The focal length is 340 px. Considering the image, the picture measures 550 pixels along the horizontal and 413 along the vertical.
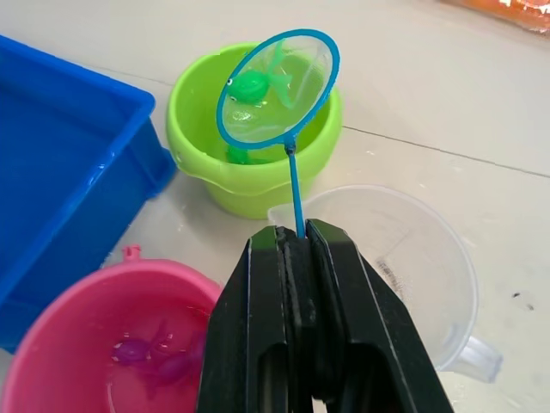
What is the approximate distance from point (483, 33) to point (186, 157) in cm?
35.8

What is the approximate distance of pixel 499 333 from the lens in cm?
23.2

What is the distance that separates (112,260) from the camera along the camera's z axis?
25.5 centimetres

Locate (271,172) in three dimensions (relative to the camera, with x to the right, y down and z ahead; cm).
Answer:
(-0.2, -1.9, 20.2)

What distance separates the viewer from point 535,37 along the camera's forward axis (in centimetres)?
36.1

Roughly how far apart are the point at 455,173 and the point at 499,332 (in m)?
0.13

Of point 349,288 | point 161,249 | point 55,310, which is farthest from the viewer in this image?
point 161,249

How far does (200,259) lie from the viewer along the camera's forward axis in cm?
25.7

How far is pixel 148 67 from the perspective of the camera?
329 mm

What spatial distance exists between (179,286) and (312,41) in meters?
0.15

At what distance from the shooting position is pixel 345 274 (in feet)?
0.21

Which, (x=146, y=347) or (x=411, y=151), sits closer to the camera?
(x=146, y=347)

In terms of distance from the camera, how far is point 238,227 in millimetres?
267

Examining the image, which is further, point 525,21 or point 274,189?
point 525,21

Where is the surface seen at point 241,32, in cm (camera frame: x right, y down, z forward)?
(-3.6, -18.4, 35.8)

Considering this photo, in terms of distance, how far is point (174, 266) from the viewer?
0.565 feet

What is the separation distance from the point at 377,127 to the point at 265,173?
154 millimetres
